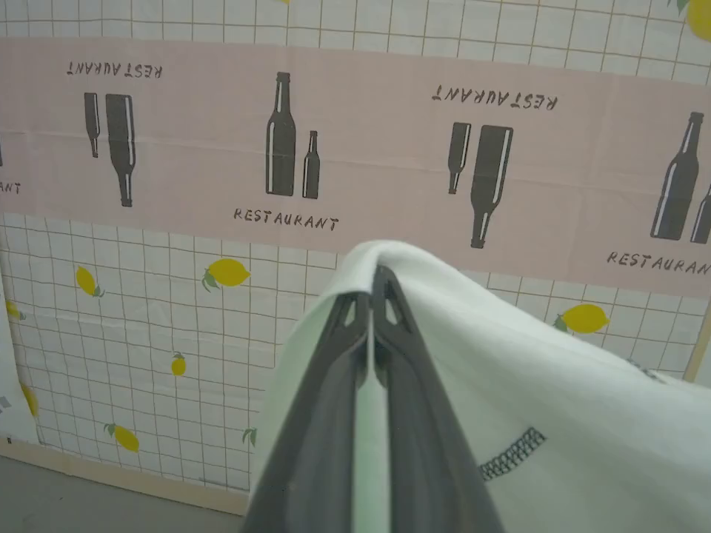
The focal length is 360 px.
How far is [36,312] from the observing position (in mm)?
725

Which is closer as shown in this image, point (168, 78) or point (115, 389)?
point (168, 78)

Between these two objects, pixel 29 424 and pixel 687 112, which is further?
pixel 29 424

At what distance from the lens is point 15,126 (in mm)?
621

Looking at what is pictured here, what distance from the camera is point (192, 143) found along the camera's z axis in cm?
59.0

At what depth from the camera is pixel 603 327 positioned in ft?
1.922

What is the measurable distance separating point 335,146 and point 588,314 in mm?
487

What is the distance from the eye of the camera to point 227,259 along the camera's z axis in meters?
0.639

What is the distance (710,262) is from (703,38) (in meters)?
0.326

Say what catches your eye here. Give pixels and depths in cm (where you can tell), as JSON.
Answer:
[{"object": "lemon-and-bottle printed wall panel", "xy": [358, 149], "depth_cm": 56.2}, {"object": "white T-shirt", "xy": [588, 400]}]

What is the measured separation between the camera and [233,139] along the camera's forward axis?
0.581 m

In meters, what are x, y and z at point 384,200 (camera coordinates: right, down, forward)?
(0.045, -0.107, 0.579)

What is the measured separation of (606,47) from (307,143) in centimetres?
45.1

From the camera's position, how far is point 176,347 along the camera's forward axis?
0.703 metres

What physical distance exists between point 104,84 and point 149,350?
19.09 inches

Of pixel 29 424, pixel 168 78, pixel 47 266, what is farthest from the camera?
pixel 29 424

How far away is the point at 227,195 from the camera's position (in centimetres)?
60.8

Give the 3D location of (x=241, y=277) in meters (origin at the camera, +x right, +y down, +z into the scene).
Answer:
(-0.201, 0.018, 0.645)
